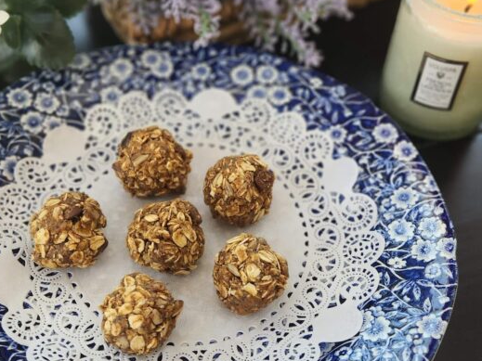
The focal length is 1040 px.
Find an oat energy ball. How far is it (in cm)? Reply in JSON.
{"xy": [139, 315], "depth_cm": 53.6}
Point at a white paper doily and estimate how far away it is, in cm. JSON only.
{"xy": [204, 326], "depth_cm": 56.5}
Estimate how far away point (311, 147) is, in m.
0.652
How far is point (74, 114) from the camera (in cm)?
65.7
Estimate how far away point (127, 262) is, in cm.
59.0
